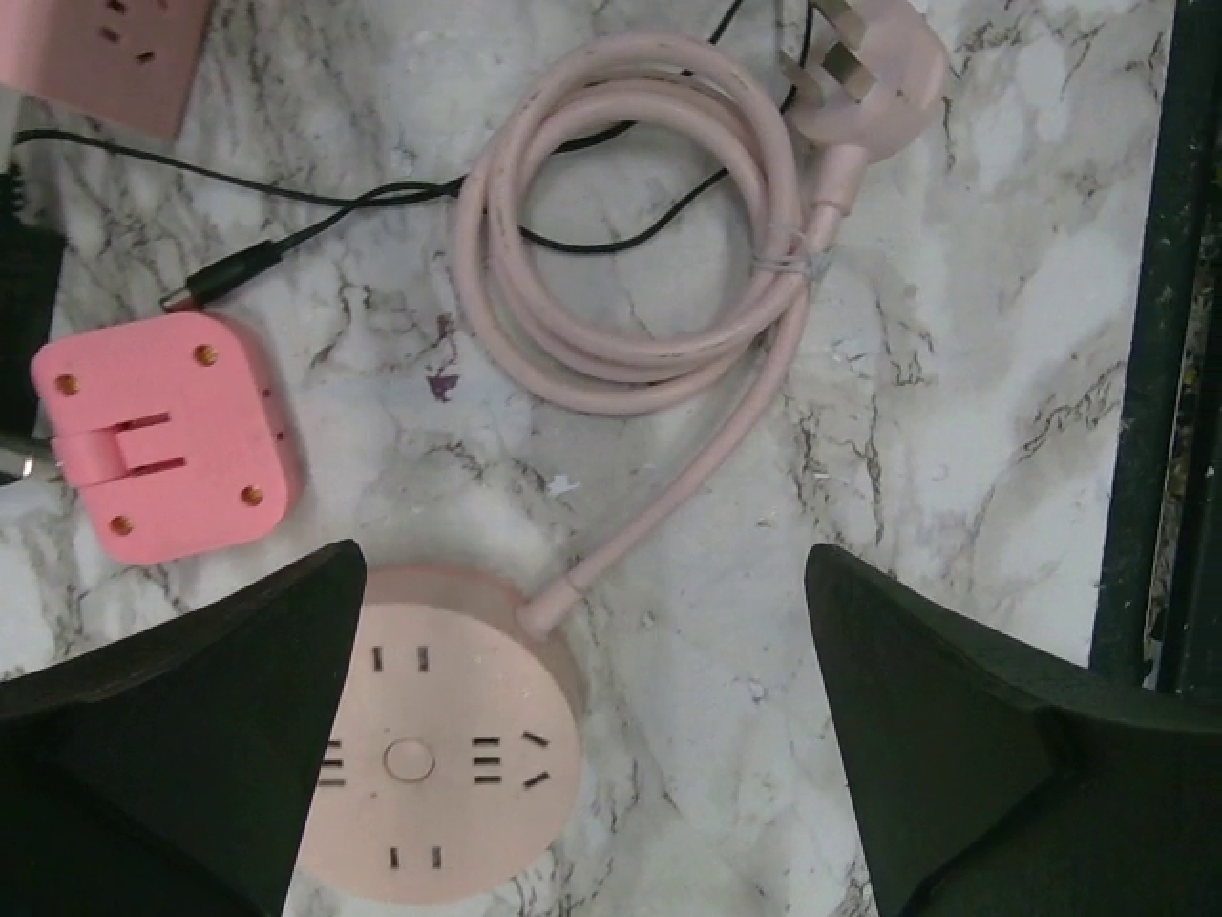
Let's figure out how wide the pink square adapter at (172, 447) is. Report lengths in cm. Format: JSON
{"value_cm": 5.9}
